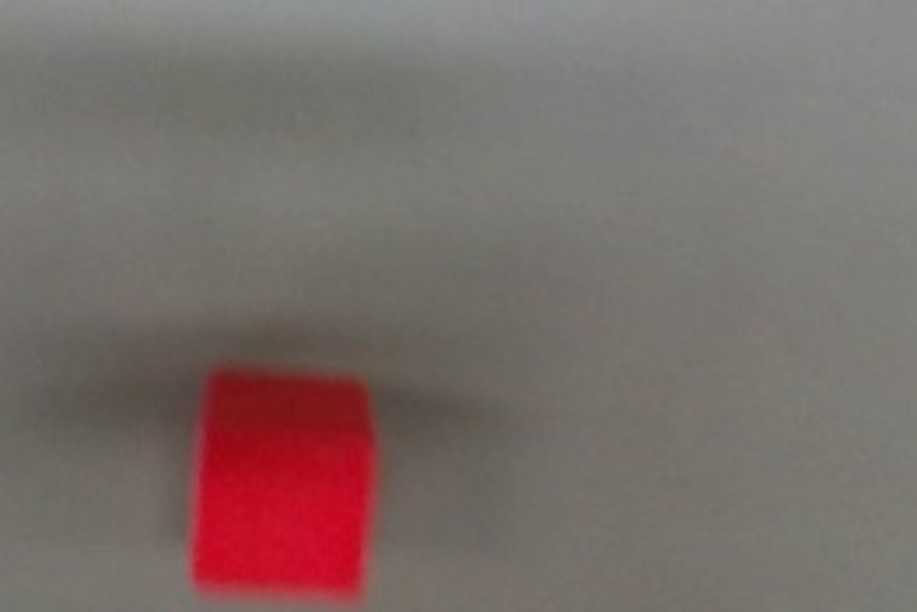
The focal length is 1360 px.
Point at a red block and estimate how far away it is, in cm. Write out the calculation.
Pixel: (285, 456)
Edges: (275, 591), (293, 375)
Size in pixels = √((293 - 275)² + (591 - 375)²) = 217 px
Physical size ≈ 6.4 cm
Distance = focal length · physical size / size in pixels = 1360 · 6.4 / 217 = 40.1 cm
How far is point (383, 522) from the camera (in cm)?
43.1
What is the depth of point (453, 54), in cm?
39.7
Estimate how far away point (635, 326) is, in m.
0.418
